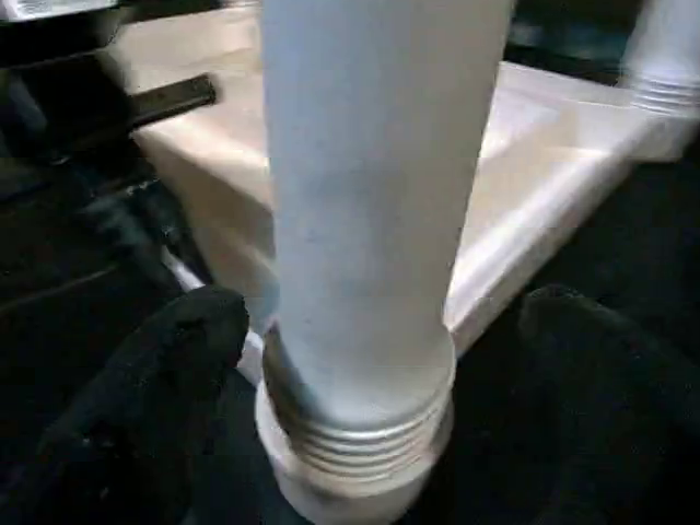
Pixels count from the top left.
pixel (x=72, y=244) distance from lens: 10 inches
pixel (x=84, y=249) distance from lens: 10 inches
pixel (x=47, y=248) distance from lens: 10 inches
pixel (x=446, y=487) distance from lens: 6 inches
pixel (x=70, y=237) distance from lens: 10 inches
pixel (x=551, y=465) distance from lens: 6 inches
